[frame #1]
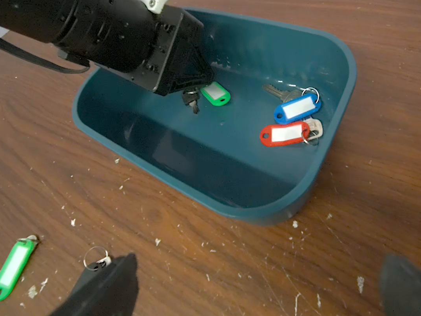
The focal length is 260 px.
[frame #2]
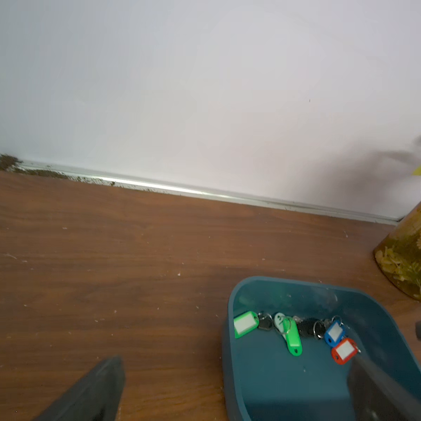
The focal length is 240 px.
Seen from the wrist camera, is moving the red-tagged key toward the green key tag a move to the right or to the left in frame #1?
Left
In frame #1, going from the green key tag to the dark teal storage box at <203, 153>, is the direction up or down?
Up
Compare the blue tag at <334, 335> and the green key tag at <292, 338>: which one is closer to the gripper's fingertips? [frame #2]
The green key tag
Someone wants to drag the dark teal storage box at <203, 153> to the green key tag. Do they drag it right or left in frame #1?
Left
